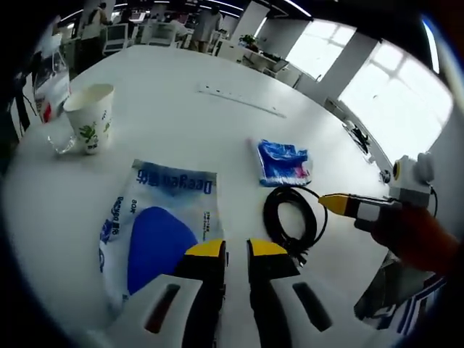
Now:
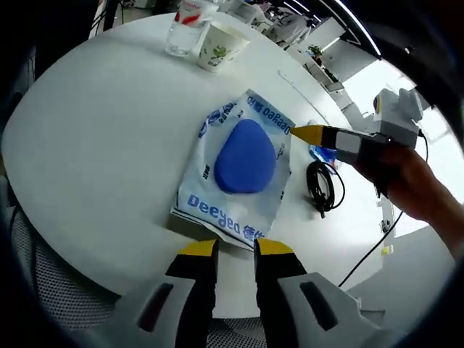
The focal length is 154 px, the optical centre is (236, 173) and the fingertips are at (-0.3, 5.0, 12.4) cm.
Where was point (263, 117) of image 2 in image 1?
[166, 190]
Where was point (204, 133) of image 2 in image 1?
[104, 263]
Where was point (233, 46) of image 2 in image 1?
[95, 115]
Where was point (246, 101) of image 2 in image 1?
[137, 179]
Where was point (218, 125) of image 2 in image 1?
[115, 239]
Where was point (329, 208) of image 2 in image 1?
[310, 245]
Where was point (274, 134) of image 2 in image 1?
[190, 204]
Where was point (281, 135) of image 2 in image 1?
[201, 199]
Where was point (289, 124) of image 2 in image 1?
[207, 178]
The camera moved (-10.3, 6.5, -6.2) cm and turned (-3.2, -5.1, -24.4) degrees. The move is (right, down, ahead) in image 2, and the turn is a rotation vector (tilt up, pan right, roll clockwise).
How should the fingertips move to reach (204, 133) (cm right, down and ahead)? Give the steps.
Same point in image 1: (104, 263)
Lens distortion: too large to triangulate
Depth by eye ≈ 16.3 cm
Right of the camera = (x - centre x) · depth / focal length = (204 - 236) · 16.3 / 154 = -3.4 cm
Down from the camera = (y - centre y) · depth / focal length = (133 - 173) · 16.3 / 154 = -4.2 cm
From the fingertips = (right, down, depth) - fingertips = (-3.4, -4.2, 16.3) - (-0.3, 5.0, 12.4) = (-3.1, -9.2, 3.9) cm
If I closed now, would that point be between the fingertips? no
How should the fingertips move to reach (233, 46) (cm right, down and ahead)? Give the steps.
Same point in image 1: (95, 115)
Lens distortion: too large to triangulate
Depth by eye ≈ 17.2 cm
Right of the camera ≈ -0.5 cm
Down from the camera ≈ -19.1 cm
From the fingertips = (right, down, depth) - fingertips = (-0.5, -19.1, 17.2) - (-0.3, 5.0, 12.4) = (-0.2, -24.1, 4.8) cm
If I closed now, would that point be between the fingertips? no
